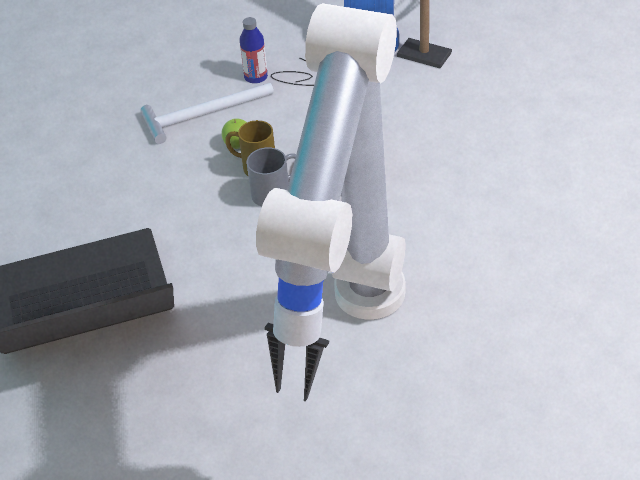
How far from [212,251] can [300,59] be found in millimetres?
628

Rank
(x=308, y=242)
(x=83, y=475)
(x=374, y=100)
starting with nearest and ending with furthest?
(x=308, y=242), (x=374, y=100), (x=83, y=475)

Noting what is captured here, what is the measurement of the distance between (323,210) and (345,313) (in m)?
0.58

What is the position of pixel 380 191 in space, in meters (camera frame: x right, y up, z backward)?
(0.101, 0.081, -1.937)

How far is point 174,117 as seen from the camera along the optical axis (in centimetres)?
254.3

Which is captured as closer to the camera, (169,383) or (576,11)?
(169,383)

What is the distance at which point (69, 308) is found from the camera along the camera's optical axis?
2.18 metres

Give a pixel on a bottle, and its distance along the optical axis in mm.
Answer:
[253,52], 2582 mm

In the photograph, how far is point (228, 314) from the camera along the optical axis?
216.9 cm

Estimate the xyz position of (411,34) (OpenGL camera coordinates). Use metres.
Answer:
(0.216, 0.486, -2.740)

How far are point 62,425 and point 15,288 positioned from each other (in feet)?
1.12

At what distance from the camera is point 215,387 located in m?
2.05

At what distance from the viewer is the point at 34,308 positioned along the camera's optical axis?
7.181ft

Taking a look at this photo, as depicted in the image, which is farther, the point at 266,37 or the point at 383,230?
the point at 266,37

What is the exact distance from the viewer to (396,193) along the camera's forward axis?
7.772ft

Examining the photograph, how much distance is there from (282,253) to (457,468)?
53.5 centimetres

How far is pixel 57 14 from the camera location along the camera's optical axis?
287.9 centimetres

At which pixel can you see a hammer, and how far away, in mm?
(199,110), 2557 mm

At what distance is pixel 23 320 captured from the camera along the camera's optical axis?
85.46 inches
